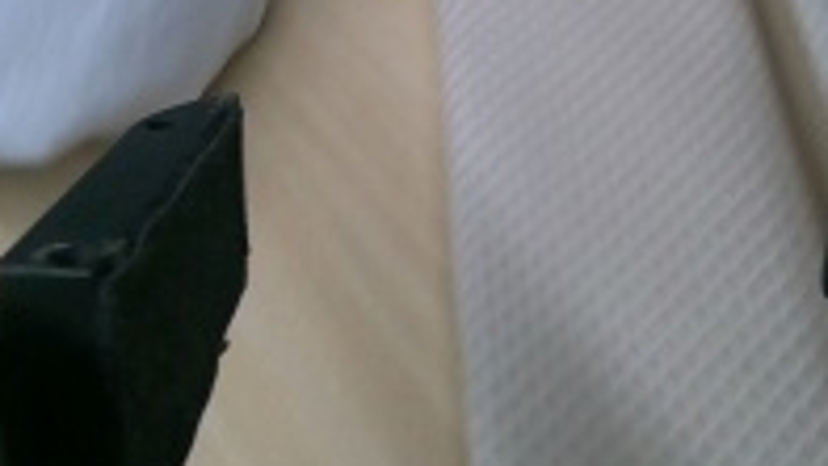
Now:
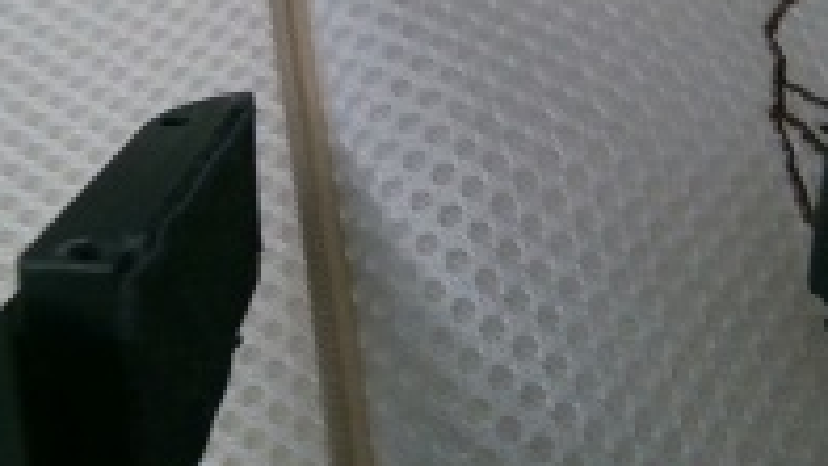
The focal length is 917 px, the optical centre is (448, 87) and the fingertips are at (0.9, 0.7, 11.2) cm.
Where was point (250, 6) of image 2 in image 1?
[726, 112]
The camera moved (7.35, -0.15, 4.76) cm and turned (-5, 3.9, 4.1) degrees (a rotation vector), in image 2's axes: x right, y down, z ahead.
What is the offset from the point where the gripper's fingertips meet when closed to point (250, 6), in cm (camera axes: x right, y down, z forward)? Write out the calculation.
In image 1: (726, 112)
Lens distortion: small
Corrected for the turn = (726, 112) rotated by (5, -3.9, -4.1) degrees = (658, 15)
Parallax in x = 658 − 250 = 408 px
Pixels from centre = 658 − 448 = 210 px
Depth = (focal length × move right − pixels from centre × move ahead) / parallax = (917 × 7.35 − 210 × 4.76) / 408 = (6739.95 − 999.6) / 408 = 5740.35 / 408 = 14.1 cm
Right of the camera = (x − centre x) × depth / focal length = (250 − 448) × 14.1 / 917 = -3.0 cm
Down from the camera = (y − centre y) × depth / focal length = (6 − 87) × 14.1 / 917 = -1.2 cm
Offset = (right, down, depth) − fingertips = (-3.0, -1.2, 14.1) − (0.9, 0.7, 11.2) = (-3.9, -1.9, 2.9) cm
Is that point where the fingertips would close? no
